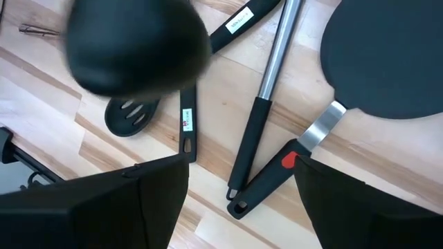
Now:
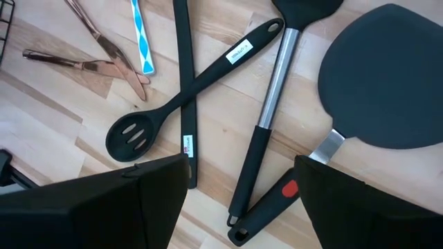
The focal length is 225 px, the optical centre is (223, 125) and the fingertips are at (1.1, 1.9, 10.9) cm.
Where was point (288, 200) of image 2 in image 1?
[287, 172]
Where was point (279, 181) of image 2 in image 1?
[279, 154]
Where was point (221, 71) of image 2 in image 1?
[221, 42]
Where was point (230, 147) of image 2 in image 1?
[229, 121]
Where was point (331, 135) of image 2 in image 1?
[332, 108]
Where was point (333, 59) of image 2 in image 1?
[337, 26]
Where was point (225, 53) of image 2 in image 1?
[225, 22]
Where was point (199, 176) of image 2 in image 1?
[198, 150]
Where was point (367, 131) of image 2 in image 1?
[368, 102]
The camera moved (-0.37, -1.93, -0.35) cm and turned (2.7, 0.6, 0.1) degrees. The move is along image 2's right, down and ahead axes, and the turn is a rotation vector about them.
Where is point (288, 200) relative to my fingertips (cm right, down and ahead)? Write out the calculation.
Match in image 1: (287, 172)
Lens distortion: small
With the camera's turn undone = (287, 172) rotated by (-2.7, -0.6, -0.1) degrees = (285, 183)
Shift in y = 183 - 200 = -17 px
Pixels from centre = 183 - 125 = 58 px
Depth = (focal length * move down - pixels from centre * move ahead) / shift = (225 * (-1.93) - 58 * (-0.35)) / (-17) = (-434.25 - (-20.3)) / (-17) = -413.95 / (-17) = 24.3 cm
Right of the camera = (x - centre x) * depth / focal length = (288 - 223) * 24.3 / 225 = 7.0 cm
Down from the camera = (y - centre y) * depth / focal length = (200 - 125) * 24.3 / 225 = 8.1 cm
From the fingertips = (right, down, depth) - fingertips = (7.0, 8.1, 24.3) - (1.1, 1.9, 10.9) = (5.9, 6.2, 13.4) cm
If I closed now, would that point be between the fingertips? no
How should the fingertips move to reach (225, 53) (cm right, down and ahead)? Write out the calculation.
Match in image 1: (225, 22)
Lens distortion: small
With the camera's turn undone = (225, 22) rotated by (-2.7, -0.6, -0.1) degrees = (222, 35)
Shift in y = 35 - 53 = -18 px
Pixels from centre = 35 - 125 = -90 px
Depth = (focal length * move down - pixels from centre * move ahead) / shift = (225 * (-1.93) - (-90) * (-0.35)) / (-18) = (-434.25 - 31.5) / (-18) = -465.75 / (-18) = 25.9 cm
Right of the camera = (x - centre x) * depth / focal length = (225 - 223) * 25.9 / 225 = 0.2 cm
Down from the camera = (y - centre y) * depth / focal length = (53 - 125) * 25.9 / 225 = -8.3 cm
From the fingertips = (right, down, depth) - fingertips = (0.2, -8.3, 25.9) - (1.1, 1.9, 10.9) = (-0.9, -10.2, 15.0) cm
If I closed now, would that point be between the fingertips? no
